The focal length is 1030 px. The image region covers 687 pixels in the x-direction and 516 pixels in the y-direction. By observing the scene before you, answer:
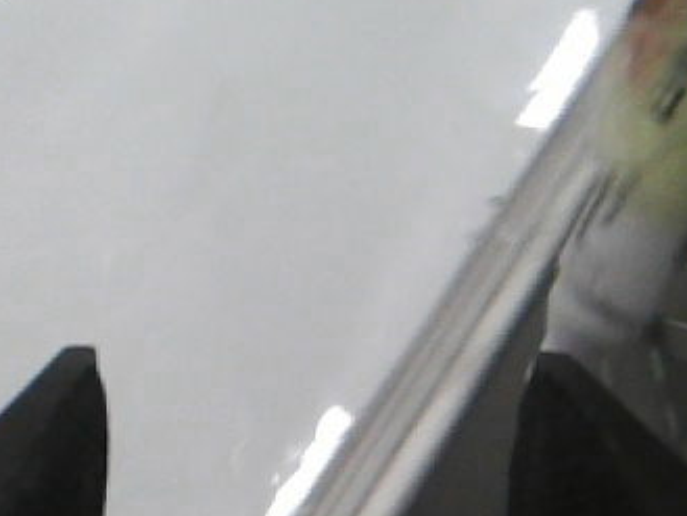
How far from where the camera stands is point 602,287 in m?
0.15

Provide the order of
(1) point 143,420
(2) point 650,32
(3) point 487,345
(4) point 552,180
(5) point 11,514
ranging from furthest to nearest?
(4) point 552,180 → (3) point 487,345 → (1) point 143,420 → (2) point 650,32 → (5) point 11,514

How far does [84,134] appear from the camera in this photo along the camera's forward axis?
0.795ft

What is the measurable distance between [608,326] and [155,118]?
0.14 metres

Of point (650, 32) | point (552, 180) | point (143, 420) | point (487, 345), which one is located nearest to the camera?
point (650, 32)

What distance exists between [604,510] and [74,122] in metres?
0.18

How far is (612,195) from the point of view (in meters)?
0.14

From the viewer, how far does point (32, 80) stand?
0.24m

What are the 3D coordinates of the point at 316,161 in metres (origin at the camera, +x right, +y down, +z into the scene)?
(-0.007, -0.024, 0.261)

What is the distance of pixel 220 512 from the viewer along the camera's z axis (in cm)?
22.7

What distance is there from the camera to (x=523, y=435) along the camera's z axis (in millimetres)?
114

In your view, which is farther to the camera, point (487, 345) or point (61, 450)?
point (487, 345)

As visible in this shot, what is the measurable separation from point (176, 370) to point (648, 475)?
0.511ft

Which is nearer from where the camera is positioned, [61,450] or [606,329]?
[61,450]

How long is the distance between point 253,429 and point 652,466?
15.1cm

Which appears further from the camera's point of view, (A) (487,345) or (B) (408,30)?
(B) (408,30)

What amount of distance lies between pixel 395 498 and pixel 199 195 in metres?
0.08

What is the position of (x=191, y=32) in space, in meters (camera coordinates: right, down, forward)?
(-0.040, -0.058, 0.261)

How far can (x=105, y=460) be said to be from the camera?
12.1 cm

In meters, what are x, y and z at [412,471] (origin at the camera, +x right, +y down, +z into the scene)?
(0.015, 0.047, 0.238)

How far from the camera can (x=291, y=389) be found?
0.790 feet

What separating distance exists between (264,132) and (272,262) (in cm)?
3.4

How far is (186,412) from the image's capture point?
0.23 metres
